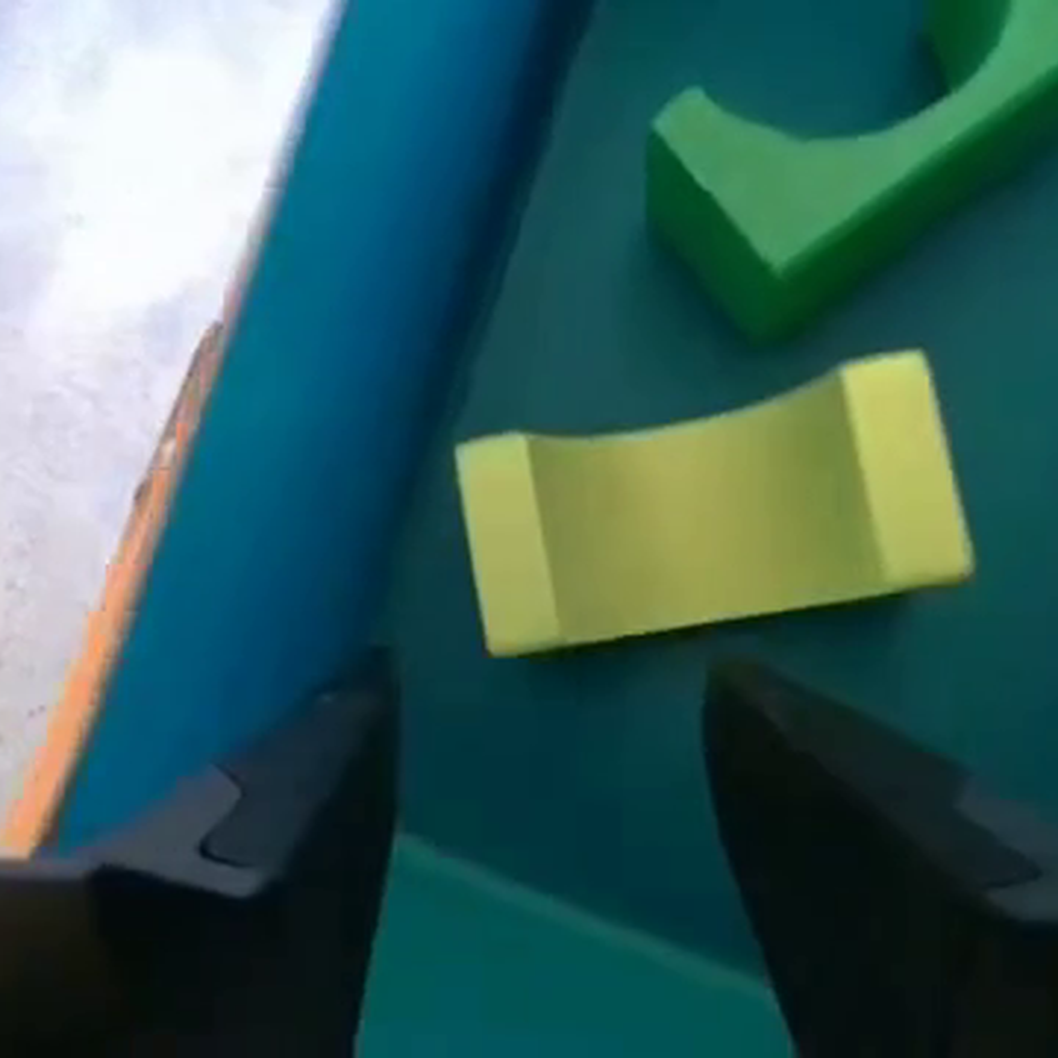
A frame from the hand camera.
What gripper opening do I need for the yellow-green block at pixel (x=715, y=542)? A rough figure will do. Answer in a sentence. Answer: The width across the yellow-green block at pixel (x=715, y=542) works out to 3 centimeters.
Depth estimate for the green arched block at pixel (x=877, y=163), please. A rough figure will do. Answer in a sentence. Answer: The camera sees the green arched block at pixel (x=877, y=163) at a depth of 12 centimeters.
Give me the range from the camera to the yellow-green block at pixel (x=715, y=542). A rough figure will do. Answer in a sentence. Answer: The distance between the lens and the yellow-green block at pixel (x=715, y=542) is 13 centimeters.
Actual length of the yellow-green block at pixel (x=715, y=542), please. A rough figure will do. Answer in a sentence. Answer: At its longest, the yellow-green block at pixel (x=715, y=542) measures roughly 6 centimeters.
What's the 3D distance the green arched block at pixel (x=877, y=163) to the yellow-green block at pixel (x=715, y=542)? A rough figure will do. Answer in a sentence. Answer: The green arched block at pixel (x=877, y=163) and the yellow-green block at pixel (x=715, y=542) sit about 5 centimeters from each other.
